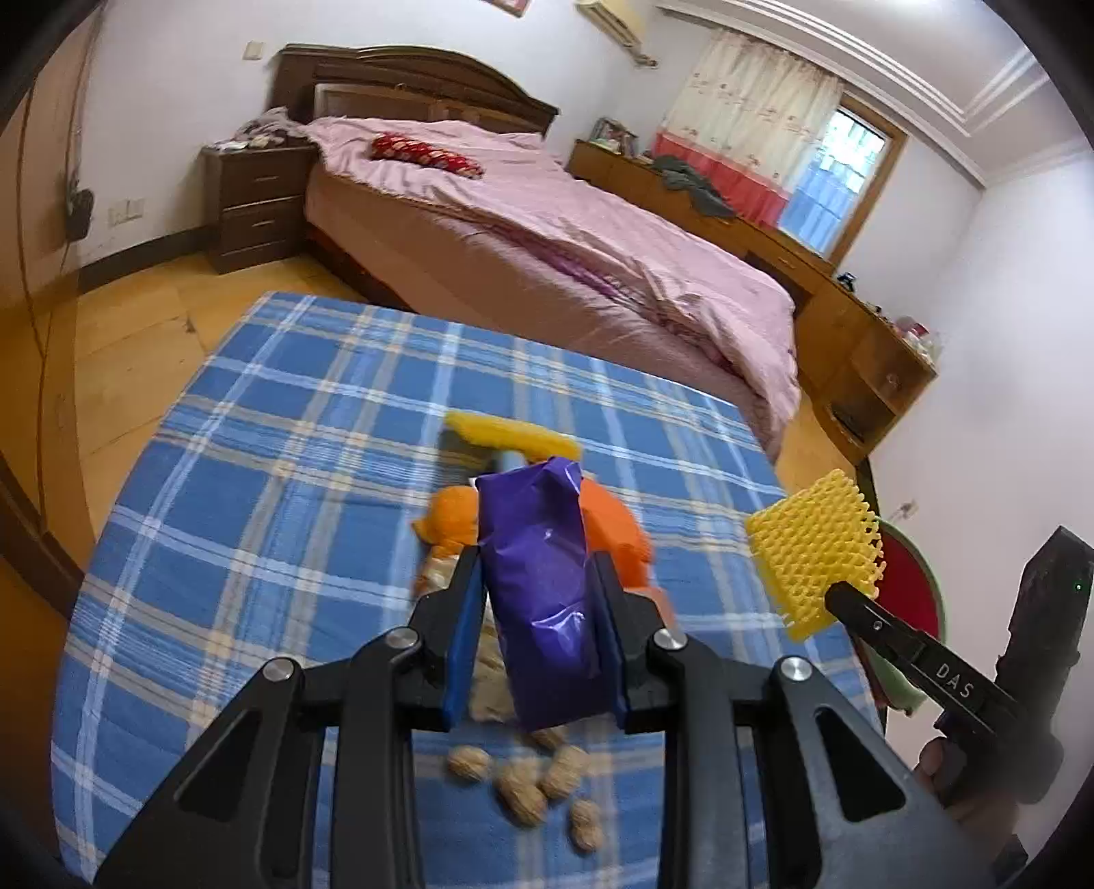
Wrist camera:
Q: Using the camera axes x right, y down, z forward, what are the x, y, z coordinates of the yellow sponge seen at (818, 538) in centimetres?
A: 15.6, 4.9, 19.7
